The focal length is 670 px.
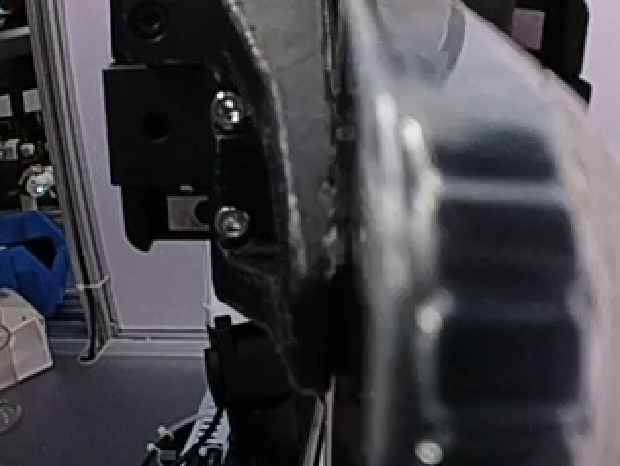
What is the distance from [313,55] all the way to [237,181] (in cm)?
3.7

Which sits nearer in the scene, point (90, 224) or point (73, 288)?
point (90, 224)

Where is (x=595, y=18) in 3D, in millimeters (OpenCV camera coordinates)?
(287, -227, 630)

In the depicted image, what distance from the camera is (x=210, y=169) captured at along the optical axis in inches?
5.65

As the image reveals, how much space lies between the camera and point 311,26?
0.10 meters

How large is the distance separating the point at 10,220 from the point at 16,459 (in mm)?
451

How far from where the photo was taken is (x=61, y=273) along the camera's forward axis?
914 millimetres

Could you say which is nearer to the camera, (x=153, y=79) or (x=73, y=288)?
(x=153, y=79)

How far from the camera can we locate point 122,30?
0.12m

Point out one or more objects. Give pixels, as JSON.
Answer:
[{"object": "case", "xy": [493, 345]}]

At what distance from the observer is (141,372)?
73.9 cm

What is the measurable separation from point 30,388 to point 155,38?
27.42 inches

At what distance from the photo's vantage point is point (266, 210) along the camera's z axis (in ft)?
0.40

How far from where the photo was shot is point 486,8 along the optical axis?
4.27 inches

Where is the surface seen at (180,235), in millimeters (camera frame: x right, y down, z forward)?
(-30, 0, 156)

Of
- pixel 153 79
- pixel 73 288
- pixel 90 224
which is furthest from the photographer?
pixel 73 288

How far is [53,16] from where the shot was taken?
0.68 meters
